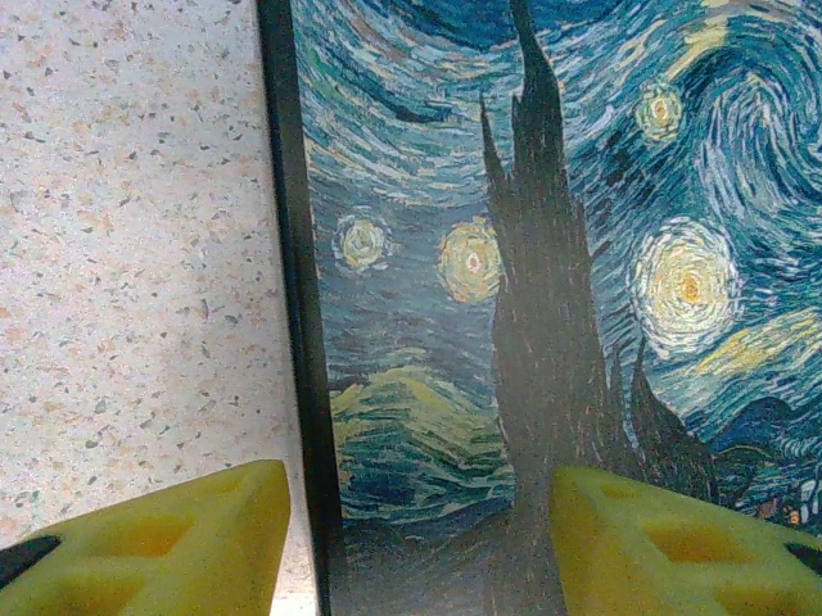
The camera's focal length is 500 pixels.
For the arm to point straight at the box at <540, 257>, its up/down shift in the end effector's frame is 36 millimetres up.
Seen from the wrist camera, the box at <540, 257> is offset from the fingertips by 24 millimetres right.
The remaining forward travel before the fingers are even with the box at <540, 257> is 28 millimetres.
